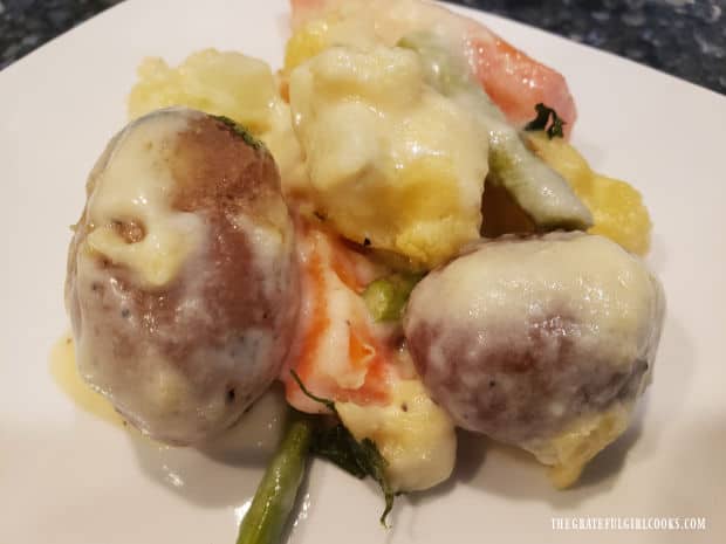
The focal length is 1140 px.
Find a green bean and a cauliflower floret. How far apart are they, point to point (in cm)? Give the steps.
Green bean: at (389, 296), depth: about 22.0 cm
Cauliflower floret: at (388, 151), depth: about 21.1 cm
Offset in the image plane: about 2.7 cm
Depth offset = 22.0 - 21.1 = 0.9 cm
Distance = sqrt(offset in the image plane^2 + depth offset^2) = sqrt(2.7^2 + 0.9^2) = 2.8 cm
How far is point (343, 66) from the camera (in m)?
0.21
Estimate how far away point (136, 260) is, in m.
0.19
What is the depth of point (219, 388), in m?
0.20
